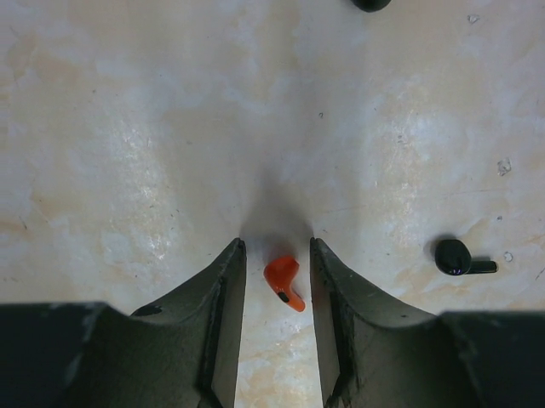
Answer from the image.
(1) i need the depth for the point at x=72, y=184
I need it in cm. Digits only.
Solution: 13.9
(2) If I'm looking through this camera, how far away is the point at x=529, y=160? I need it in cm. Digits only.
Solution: 14.0
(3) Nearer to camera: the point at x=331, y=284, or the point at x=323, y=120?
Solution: point at x=331, y=284
